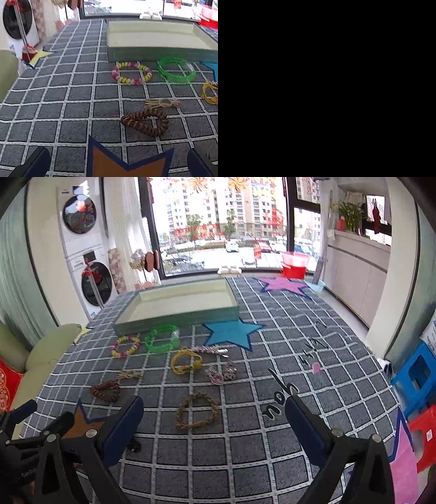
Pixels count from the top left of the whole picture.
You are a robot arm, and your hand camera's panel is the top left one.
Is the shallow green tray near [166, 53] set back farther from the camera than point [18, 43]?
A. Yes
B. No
B
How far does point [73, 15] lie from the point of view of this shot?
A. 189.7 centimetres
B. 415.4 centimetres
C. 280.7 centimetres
A
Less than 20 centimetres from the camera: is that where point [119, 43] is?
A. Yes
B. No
B
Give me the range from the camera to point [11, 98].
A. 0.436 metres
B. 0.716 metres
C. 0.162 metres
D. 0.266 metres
D
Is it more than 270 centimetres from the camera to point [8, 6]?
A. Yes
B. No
B
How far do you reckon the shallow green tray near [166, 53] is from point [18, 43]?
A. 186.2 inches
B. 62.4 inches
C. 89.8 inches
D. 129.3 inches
B
